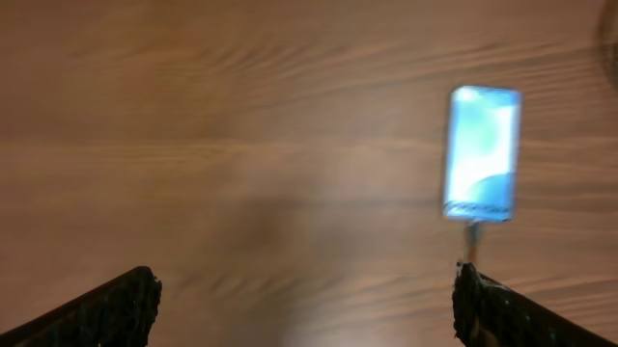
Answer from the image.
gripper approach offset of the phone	10.9 inches
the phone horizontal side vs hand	right
